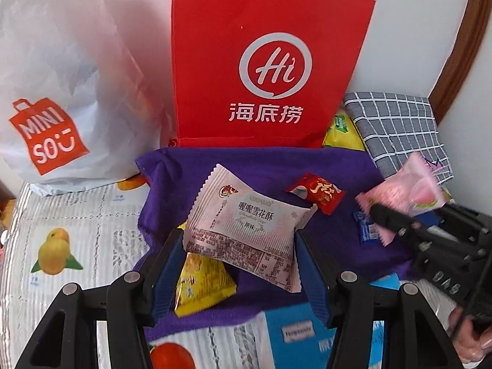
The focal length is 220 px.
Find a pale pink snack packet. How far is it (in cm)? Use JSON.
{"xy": [244, 215], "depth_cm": 11.4}
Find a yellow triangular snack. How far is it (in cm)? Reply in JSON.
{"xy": [204, 284], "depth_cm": 17.7}
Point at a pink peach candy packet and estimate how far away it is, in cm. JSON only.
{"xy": [414, 189], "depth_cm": 14.2}
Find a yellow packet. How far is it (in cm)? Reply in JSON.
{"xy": [342, 131], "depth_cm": 35.2}
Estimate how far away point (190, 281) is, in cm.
17.1
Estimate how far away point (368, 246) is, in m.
0.260
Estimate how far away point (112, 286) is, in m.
0.065
